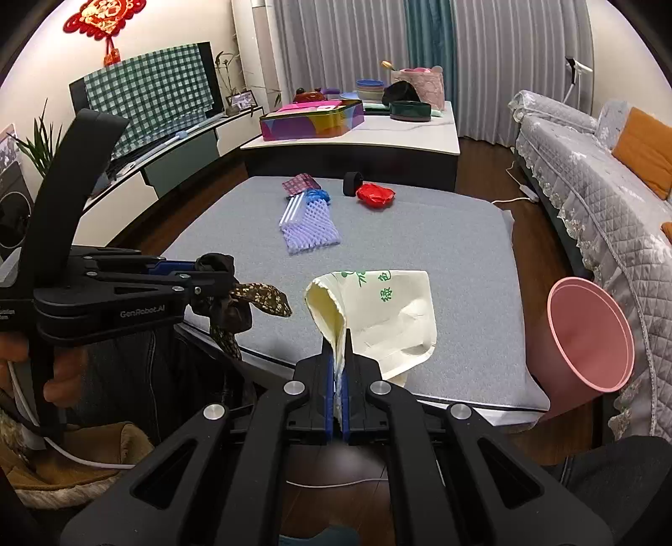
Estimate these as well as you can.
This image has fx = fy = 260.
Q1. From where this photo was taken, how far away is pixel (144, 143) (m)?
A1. 1.047 m from the camera.

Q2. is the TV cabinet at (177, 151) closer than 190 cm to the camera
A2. yes

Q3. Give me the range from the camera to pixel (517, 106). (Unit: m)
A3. Its depth is about 1.130 m.

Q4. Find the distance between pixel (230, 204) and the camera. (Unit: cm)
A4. Estimated at 59.7 cm.

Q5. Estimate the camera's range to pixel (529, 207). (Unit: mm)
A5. 1011 mm.

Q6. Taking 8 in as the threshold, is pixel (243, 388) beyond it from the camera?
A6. yes

